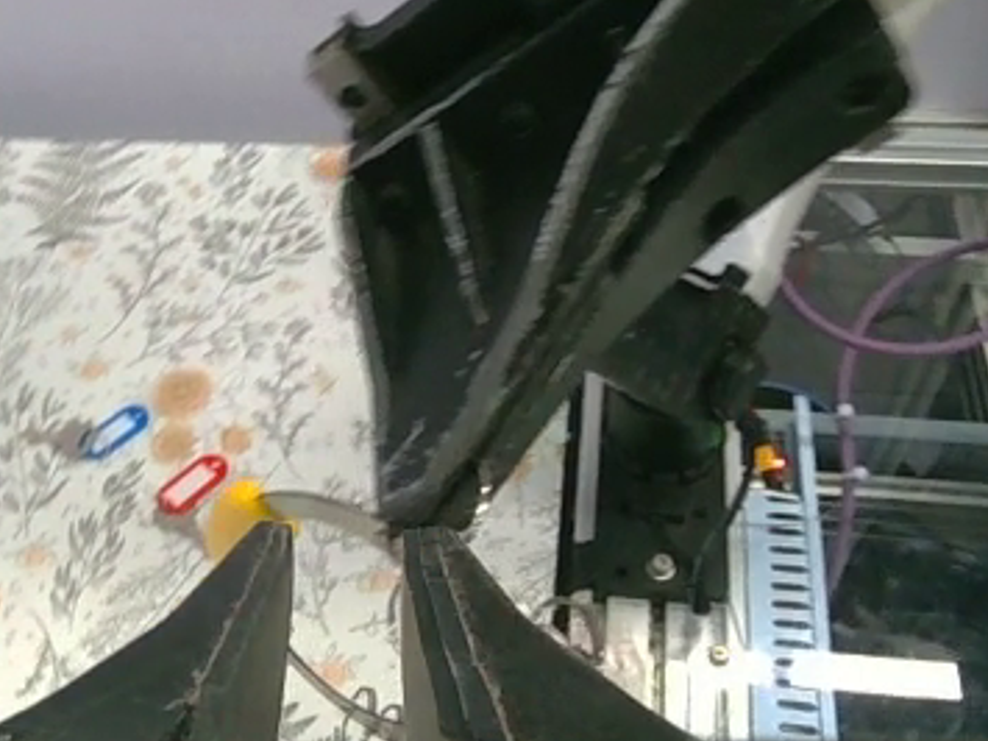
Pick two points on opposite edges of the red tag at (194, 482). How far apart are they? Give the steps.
Physical size ≈ 4.8 cm
Edges: (165, 512), (222, 455)
Apparent size = √((222 − 165)² + (512 − 455)²) = 81 px
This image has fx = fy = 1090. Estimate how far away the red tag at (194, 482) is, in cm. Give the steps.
Depth = focal length × physical size / apparent size = 1090 × 4.8 / 81 = 64.6 cm
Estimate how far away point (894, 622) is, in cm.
55.5
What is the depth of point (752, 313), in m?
0.51
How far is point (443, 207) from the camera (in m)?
0.20
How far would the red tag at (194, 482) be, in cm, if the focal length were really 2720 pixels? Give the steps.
Depth = focal length × physical size / apparent size = 2720 × 4.8 / 81 = 161.2 cm
